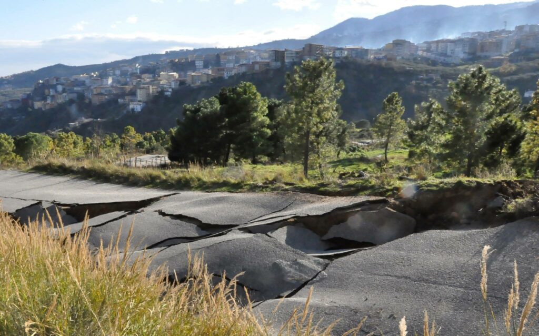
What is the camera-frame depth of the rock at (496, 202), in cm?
556.6
